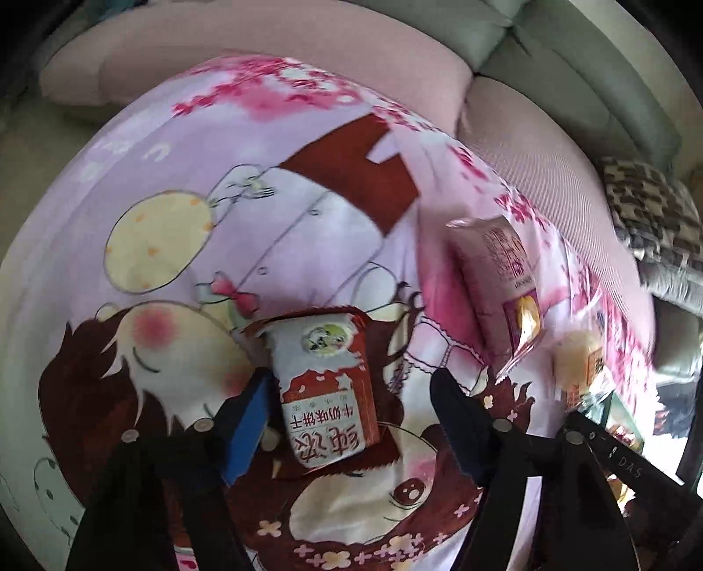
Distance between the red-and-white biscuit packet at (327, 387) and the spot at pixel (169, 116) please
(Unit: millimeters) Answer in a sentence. From the red-and-white biscuit packet at (327, 387) to the spot at pixel (169, 116) it is 213 millimeters.
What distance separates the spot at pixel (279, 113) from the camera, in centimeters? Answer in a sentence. The distance between the lens and the spot at pixel (279, 113) is 15.6 centimeters.
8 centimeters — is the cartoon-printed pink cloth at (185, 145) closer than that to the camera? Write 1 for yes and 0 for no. 0
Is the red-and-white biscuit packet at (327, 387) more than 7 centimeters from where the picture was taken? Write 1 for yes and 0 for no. 1
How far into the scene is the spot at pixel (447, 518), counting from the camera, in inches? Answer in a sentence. The z-distance from the camera to the spot at pixel (447, 518) is 4.7 inches.
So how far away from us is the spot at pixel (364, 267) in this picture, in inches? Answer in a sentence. Along the camera's viewing axis, the spot at pixel (364, 267) is 5.5 inches out.
